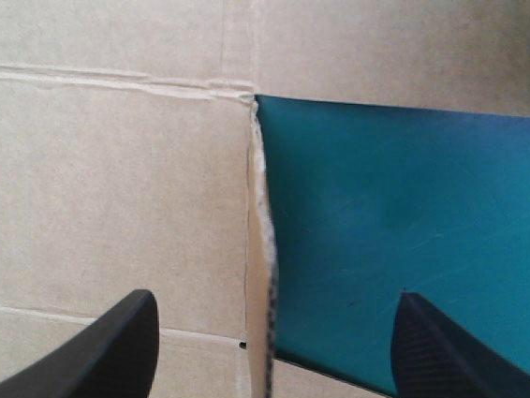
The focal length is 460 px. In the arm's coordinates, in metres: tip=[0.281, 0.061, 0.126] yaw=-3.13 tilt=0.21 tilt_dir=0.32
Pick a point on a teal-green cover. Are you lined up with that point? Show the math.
Teal-green cover: pixel (443, 205)
Spot straight below the gripper: (300, 242)
Error right in the picture ≈ 0.044 m
Error up in the picture ≈ 0.018 m
Picture right, in the arm's axes = (cos(yaw), sin(yaw)) = (cos(-3.13), sin(-3.13)) = (-1.000, -0.012)
Picture up, in the arm's axes = (-sin(yaw), cos(yaw)) = (0.012, -1.000)
Move = error right · picture right + error up · picture up = 0.044 · (-1.000, -0.012) + 0.018 · (0.012, -1.000) = (-0.044, -0.019) m
Goal = tip + move = (0.281, 0.061) + (-0.044, -0.019) = (0.237, 0.042) m
Distance to move = √((-0.044)² + (-0.019)²) = 0.048 m
Lined up (within 0.02 m)? 0.048 ≥ 0.02, so no
